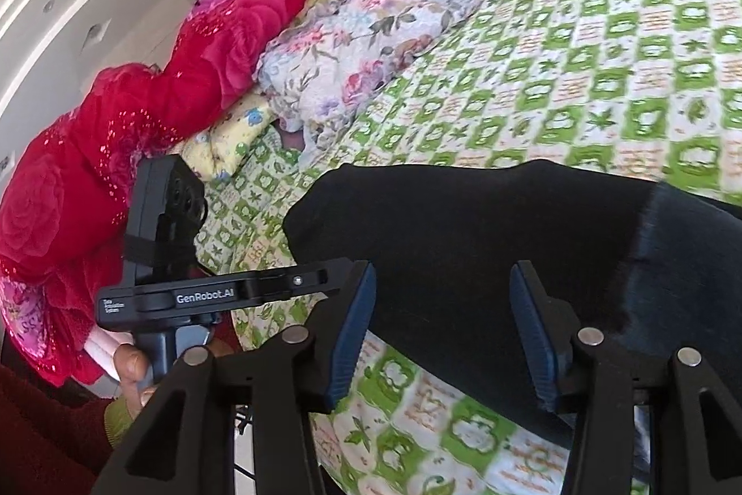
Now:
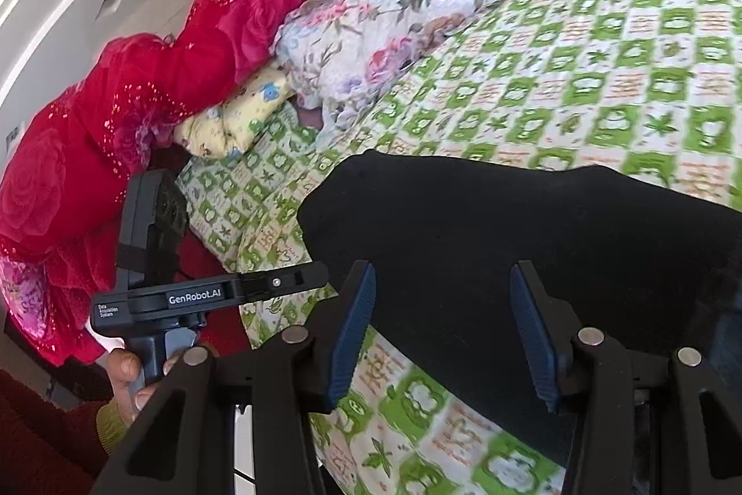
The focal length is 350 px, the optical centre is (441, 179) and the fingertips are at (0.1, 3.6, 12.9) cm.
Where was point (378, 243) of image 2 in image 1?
[353, 246]
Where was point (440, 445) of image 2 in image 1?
[411, 415]
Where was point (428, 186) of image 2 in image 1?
[395, 190]
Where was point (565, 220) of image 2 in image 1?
[508, 207]
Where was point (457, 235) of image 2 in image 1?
[418, 229]
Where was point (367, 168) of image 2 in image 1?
[343, 179]
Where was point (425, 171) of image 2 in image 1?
[393, 177]
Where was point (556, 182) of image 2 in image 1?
[504, 177]
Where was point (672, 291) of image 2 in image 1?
[599, 257]
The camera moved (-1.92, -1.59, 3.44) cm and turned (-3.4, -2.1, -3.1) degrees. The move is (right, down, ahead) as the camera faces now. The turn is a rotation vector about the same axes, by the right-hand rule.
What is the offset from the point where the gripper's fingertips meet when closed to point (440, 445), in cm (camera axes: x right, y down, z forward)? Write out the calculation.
Same point in image 1: (411, 415)
Lens distortion: too large to triangulate
Depth ≈ 15.7 cm
Right of the camera ≈ 0.0 cm
Down from the camera ≈ 15.2 cm
From the fingertips = (right, down, depth) - fingertips = (0.0, 15.2, 15.7) - (0.1, 3.6, 12.9) = (-0.1, 11.6, 2.8) cm
Between the fingers? no
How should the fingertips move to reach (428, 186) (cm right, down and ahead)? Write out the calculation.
Same point in image 1: (395, 190)
Lens distortion: small
Without the rotation = (395, 190) rotated by (3.4, 2.1, 3.1) degrees = (408, 167)
Parallax in x = 408 - 428 = -20 px
Pixels from centre = 408 - 441 = -33 px
Depth = (focal length · move right - pixels from centre · move ahead) / parallax = (350 · (-1.92) - (-33) · 3.44) / (-20) = (-672 - (-113.52)) / (-20) = -558.48 / (-20) = 27.9 cm
Right of the camera = (x - centre x) · depth / focal length = (428 - 441) · 27.9 / 350 = -1.0 cm
Down from the camera = (y - centre y) · depth / focal length = (186 - 179) · 27.9 / 350 = 0.6 cm
From the fingertips = (right, down, depth) - fingertips = (-1.0, 0.6, 27.9) - (0.1, 3.6, 12.9) = (-1.1, -3.0, 15.0) cm
Between the fingers? no
